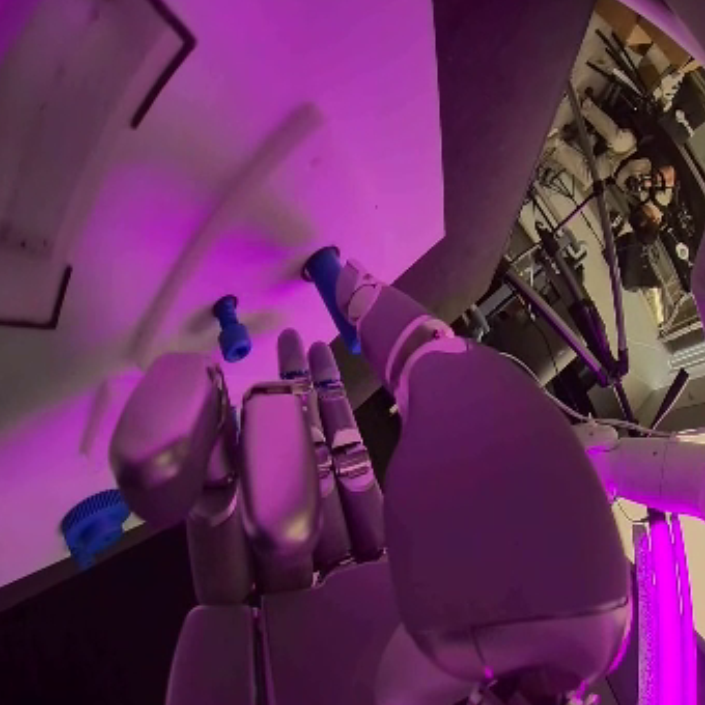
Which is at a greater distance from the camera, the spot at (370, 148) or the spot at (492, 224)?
spot at (492, 224)
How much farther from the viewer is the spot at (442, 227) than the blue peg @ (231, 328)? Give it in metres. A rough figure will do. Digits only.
0.10
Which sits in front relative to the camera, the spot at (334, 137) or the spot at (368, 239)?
spot at (334, 137)
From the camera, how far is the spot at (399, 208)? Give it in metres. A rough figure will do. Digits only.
0.16
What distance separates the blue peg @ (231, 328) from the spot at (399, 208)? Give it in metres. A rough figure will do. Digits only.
0.11
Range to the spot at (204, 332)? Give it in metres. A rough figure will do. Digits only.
0.13
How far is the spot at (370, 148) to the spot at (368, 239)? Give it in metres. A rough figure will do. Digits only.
0.06
